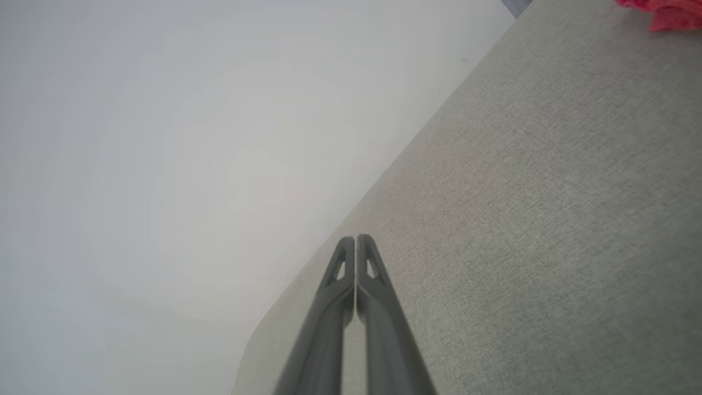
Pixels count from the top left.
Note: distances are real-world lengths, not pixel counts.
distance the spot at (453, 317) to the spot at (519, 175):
11.3 cm
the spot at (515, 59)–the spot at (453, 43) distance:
24.5 cm
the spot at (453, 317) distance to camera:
18.9 cm
